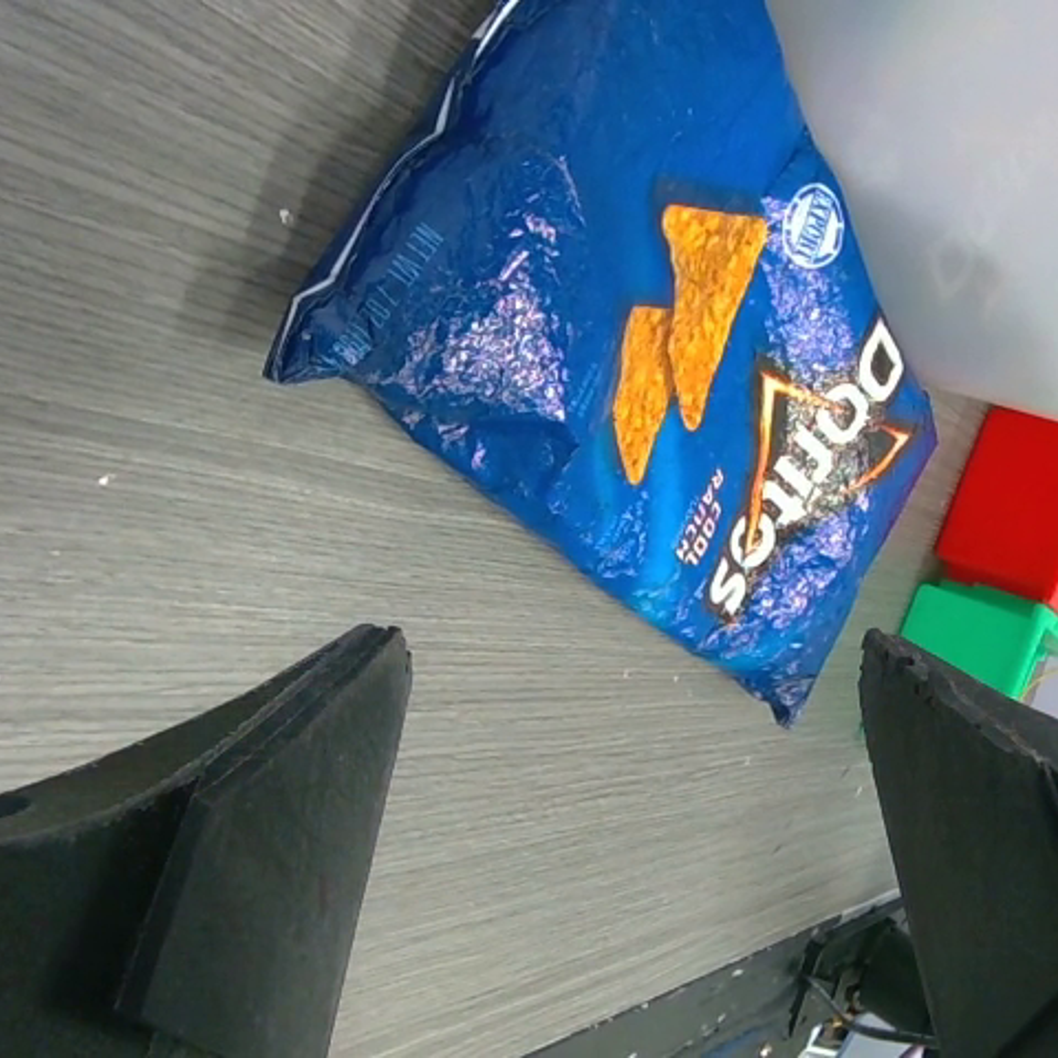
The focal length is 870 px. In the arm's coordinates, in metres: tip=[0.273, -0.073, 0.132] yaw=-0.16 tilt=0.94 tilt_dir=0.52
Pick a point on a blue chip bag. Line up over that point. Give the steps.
Blue chip bag: pixel (596, 287)
Spot straight below the gripper: (302, 498)
Offset right in the image ~ 0.068 m
Offset up in the image ~ 0.051 m
Image right, in the arm's axes = (cos(yaw), sin(yaw)) = (cos(-0.16), sin(-0.16)) = (0.987, -0.159)
Image up, in the arm's axes = (-sin(yaw), cos(yaw)) = (0.159, 0.987)
Move = offset right * image right + offset up * image up = 0.068 * (0.987, -0.159) + 0.051 * (0.159, 0.987) = (0.075, 0.040) m
Target = tip + move = (0.273, -0.073) + (0.075, 0.040) = (0.348, -0.033) m
Length of the move = sqrt(0.075**2 + 0.040**2) = 0.085 m
Lined up already (within 0.02 m)? 0.085 >= 0.02, so no
